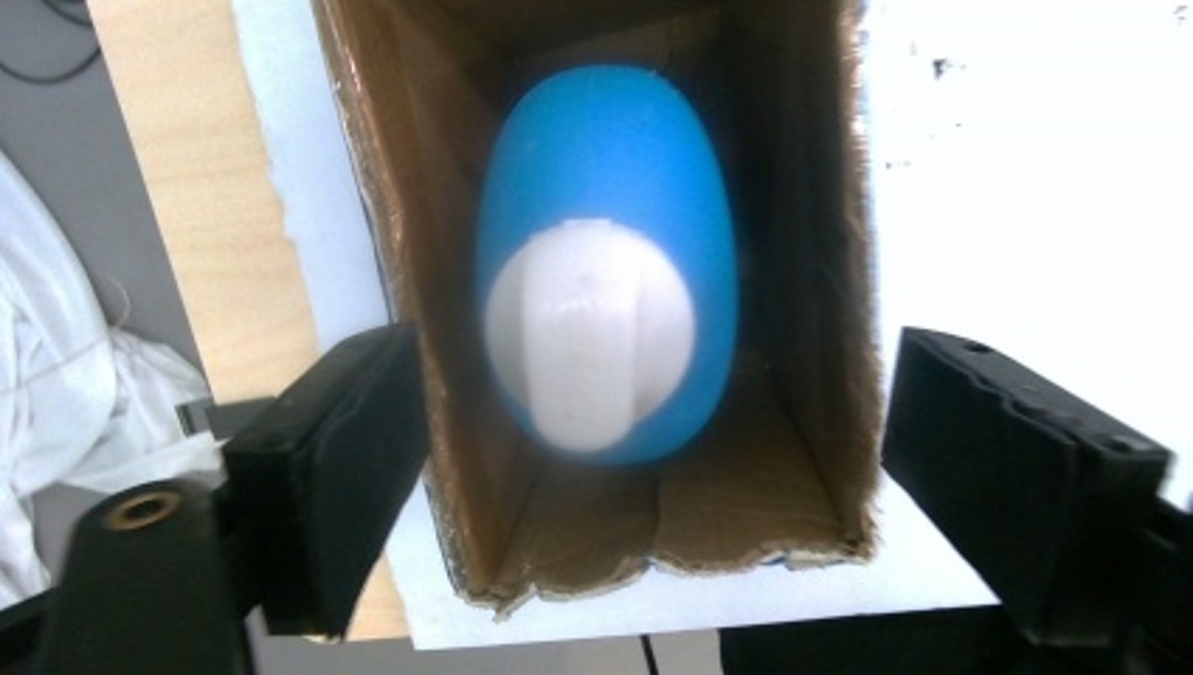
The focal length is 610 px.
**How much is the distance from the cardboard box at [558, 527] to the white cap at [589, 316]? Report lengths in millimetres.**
96 millimetres

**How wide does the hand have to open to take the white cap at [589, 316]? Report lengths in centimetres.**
3.2 centimetres

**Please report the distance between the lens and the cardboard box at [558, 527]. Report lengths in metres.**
0.166 metres

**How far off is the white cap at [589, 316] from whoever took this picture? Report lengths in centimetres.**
8.8 centimetres

